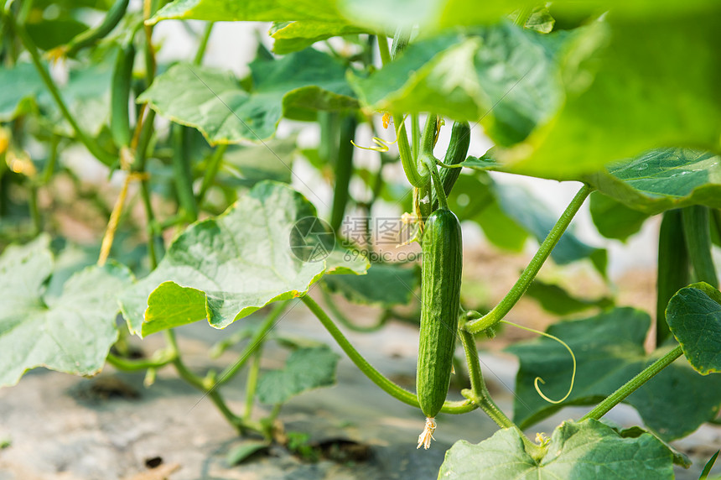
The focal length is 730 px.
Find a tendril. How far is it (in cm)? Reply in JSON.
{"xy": [539, 378], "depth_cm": 64.9}
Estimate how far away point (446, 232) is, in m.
0.461
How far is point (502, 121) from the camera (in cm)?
36.1
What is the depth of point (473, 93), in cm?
34.5
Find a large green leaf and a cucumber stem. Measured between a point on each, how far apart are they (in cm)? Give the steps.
Large green leaf: pixel (229, 265), depth ≈ 61.3 cm
Cucumber stem: pixel (531, 266), depth ≈ 46.7 cm
Offset across the image ≈ 21.9 cm
Depth offset = 61.3 - 46.7 = 14.6 cm
Distance = √(offset across the image² + depth offset²) = √(21.9² + 14.6²) = 26.3 cm
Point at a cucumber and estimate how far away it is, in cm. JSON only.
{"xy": [438, 309], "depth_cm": 46.7}
